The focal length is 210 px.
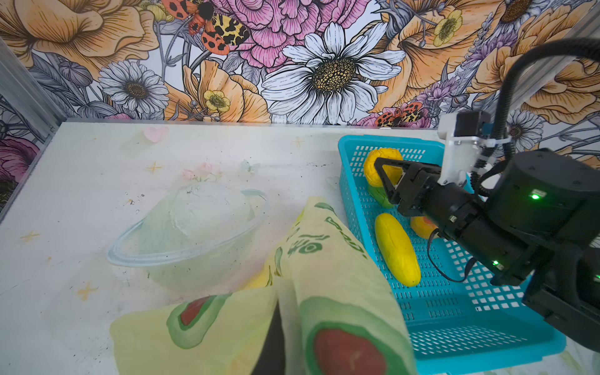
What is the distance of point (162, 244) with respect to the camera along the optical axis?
360mm

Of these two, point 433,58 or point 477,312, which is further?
point 433,58

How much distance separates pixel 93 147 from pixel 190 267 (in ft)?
1.08

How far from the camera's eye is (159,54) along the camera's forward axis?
1.379 feet

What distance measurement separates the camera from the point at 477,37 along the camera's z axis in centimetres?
48.8

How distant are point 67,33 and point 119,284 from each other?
0.42m

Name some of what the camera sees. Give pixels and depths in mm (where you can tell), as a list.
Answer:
- plastic bag [337,259]
- peach fruit [420,227]: 421 mm
- long yellow fruit [396,250]: 373 mm

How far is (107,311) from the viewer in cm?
30.0

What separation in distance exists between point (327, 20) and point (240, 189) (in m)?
0.36

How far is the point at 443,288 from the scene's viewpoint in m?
0.40

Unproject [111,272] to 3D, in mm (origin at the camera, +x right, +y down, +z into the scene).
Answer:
(-281, 134, 327)

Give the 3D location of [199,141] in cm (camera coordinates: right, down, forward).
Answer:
(-21.9, -8.5, 49.6)

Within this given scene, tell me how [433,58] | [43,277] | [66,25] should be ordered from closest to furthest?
[43,277]
[66,25]
[433,58]

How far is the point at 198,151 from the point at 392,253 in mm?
446

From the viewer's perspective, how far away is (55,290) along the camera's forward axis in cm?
30.4

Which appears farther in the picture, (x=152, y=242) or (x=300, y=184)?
(x=300, y=184)

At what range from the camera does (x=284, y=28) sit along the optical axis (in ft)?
1.37

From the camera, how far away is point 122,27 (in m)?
0.38
